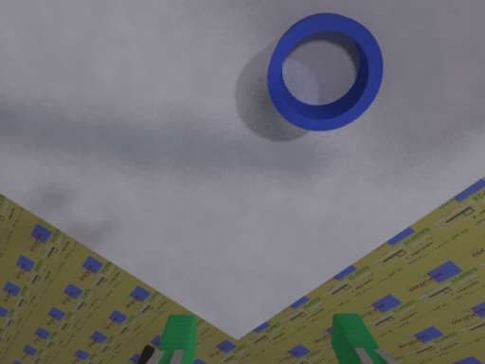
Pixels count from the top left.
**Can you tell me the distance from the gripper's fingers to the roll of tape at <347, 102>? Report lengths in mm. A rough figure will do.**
~271 millimeters

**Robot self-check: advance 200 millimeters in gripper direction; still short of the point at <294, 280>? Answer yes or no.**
yes

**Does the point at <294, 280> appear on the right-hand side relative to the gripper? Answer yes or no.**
yes

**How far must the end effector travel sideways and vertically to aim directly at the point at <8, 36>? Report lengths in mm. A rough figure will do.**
left: 263 millimeters, up: 142 millimeters

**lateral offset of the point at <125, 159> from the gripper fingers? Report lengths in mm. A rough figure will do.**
left: 153 millimeters

